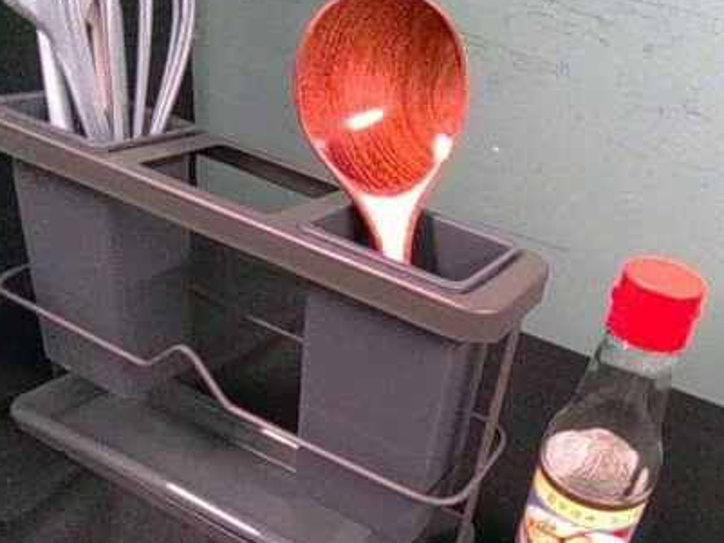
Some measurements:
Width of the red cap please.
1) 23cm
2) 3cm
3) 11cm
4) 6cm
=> 2)
